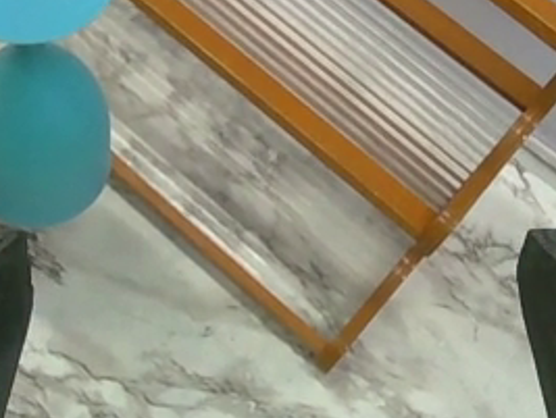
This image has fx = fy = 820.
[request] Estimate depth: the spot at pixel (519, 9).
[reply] ~358 millimeters
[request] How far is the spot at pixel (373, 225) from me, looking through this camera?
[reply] ~630 millimeters
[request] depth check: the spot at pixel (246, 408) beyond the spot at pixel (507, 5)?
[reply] yes
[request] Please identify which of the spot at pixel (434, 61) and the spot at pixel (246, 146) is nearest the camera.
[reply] the spot at pixel (434, 61)
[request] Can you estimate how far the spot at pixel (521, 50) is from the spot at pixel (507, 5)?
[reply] ~177 millimeters
